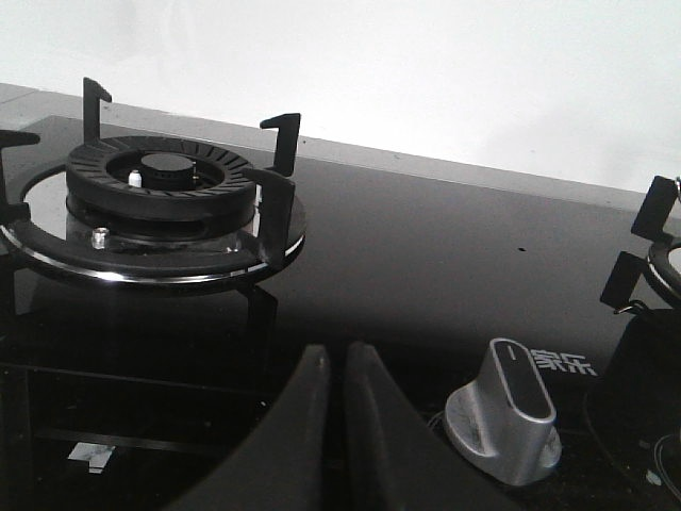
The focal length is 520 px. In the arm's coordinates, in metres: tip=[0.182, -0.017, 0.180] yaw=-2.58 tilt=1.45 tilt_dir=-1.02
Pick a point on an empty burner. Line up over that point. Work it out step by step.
Empty burner: pixel (160, 181)
Spot straight below the gripper: below the picture
Error right in the picture ≈ -0.096 m
Error up in the picture ≈ 0.196 m
Picture right, in the arm's axes = (cos(yaw), sin(yaw)) = (cos(-2.58), sin(-2.58)) = (-0.846, -0.533)
Picture up, in the arm's axes = (-sin(yaw), cos(yaw)) = (0.533, -0.846)
Move = error right × picture right + error up × picture up = -0.096 × (-0.846, -0.533) + 0.196 × (0.533, -0.846) = (0.186, -0.115) m
New position = tip + move = (0.182, -0.017) + (0.186, -0.115) = (0.368, -0.132) m
Distance to move = √(0.186² + (-0.115)²) = 0.219 m
Lined up already (within 0.02 m)? 0.219 ≥ 0.02, so no
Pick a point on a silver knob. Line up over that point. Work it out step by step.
Silver knob: pixel (509, 410)
Spot straight below the gripper: below the picture
Error right in the picture ≈ 0.063 m
Error up in the picture ≈ 0.041 m
Picture right, in the arm's axes = (cos(yaw), sin(yaw)) = (cos(-2.58), sin(-2.58)) = (-0.846, -0.533)
Picture up, in the arm's axes = (-sin(yaw), cos(yaw)) = (0.533, -0.846)
Move = error right × picture right + error up × picture up = 0.063 × (-0.846, -0.533) + 0.041 × (0.533, -0.846) = (-0.031, -0.068) m
New position = tip + move = (0.182, -0.017) + (-0.031, -0.068) = (0.151, -0.085) m
Distance to move = √((-0.031)² + (-0.068)²) = 0.075 m
Lined up already (within 0.02 m)? 0.075 ≥ 0.02, so no
